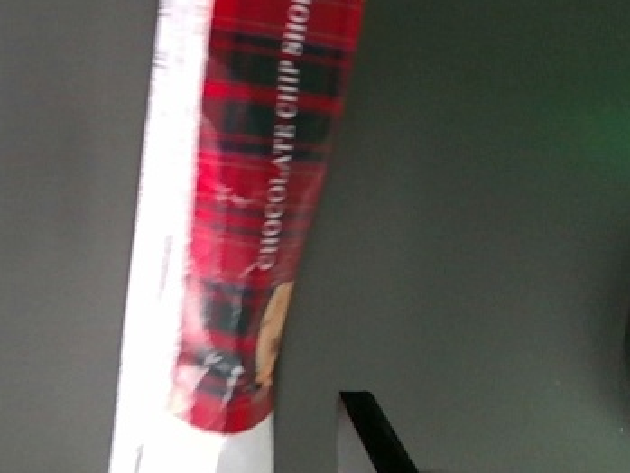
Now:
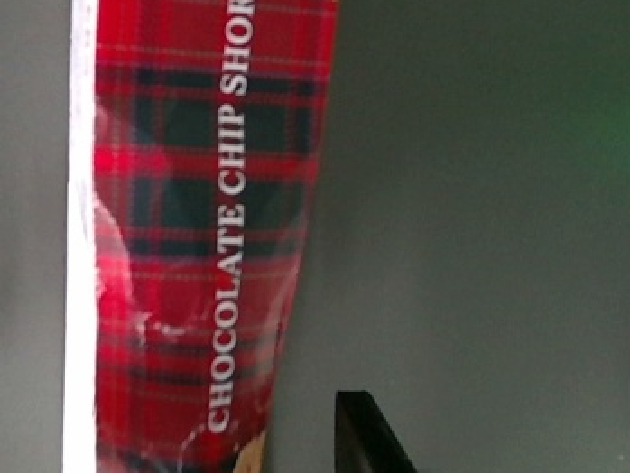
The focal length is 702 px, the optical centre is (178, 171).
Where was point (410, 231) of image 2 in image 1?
[404, 185]
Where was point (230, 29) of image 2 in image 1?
[291, 12]
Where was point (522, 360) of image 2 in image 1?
[485, 297]
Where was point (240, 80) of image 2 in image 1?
[298, 46]
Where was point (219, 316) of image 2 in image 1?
[271, 195]
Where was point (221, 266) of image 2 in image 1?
[274, 162]
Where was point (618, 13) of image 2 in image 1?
[582, 28]
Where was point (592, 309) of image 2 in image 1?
[544, 262]
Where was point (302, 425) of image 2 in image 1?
[307, 328]
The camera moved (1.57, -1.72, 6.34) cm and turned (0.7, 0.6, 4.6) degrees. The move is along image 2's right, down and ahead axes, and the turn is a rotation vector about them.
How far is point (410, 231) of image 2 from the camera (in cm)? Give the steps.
Same point in image 1: (404, 185)
Lens distortion: small
With the camera's turn undone = (404, 185) rotated by (-0.7, -0.6, -4.6) degrees = (397, 176)
Shift in y = 176 - 231 = -55 px
Pixels from centre = 176 - 171 = 5 px
Depth = (focal length * move down - pixels from centre * move ahead) / shift = (702 * (-1.72) - 5 * 6.34) / (-55) = (-1207.44 - 31.7) / (-55) = -1239.14 / (-55) = 22.5 cm
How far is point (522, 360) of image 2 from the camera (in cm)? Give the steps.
Same point in image 1: (485, 297)
Lens distortion: small
With the camera's turn undone = (485, 297) rotated by (-0.7, -0.6, -4.6) degrees = (486, 281)
Shift in y = 281 - 360 = -79 px
Pixels from centre = 281 - 171 = 110 px
Depth = (focal length * move down - pixels from centre * move ahead) / shift = (702 * (-1.72) - 110 * 6.34) / (-79) = (-1207.44 - 697.4) / (-79) = -1904.84 / (-79) = 24.1 cm
